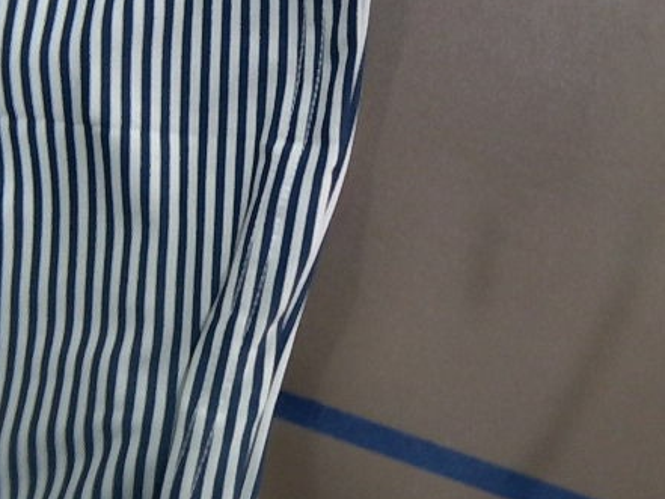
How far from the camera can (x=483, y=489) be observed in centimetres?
23.4

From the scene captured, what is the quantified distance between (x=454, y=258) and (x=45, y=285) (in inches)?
5.20

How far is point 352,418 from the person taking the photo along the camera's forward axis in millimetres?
231

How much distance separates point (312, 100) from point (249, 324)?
0.239 ft

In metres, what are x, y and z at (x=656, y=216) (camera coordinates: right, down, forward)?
(0.104, -0.011, 0.227)

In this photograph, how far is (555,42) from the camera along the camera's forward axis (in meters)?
0.22

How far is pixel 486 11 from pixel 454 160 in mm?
49

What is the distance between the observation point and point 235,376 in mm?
214

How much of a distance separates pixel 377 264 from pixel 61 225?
103mm

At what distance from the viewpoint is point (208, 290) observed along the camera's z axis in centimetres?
22.3

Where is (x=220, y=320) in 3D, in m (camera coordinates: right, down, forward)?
(-0.035, 0.022, 0.218)

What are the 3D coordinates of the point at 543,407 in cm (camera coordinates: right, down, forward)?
(6.8, 5.1, 23.2)

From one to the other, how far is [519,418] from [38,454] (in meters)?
0.15

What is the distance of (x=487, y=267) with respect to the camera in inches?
8.97

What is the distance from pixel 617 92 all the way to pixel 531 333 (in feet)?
0.27

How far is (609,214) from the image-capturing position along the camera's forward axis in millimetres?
227

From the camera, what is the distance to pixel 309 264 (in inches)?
8.63

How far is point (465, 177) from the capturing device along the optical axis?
0.23m
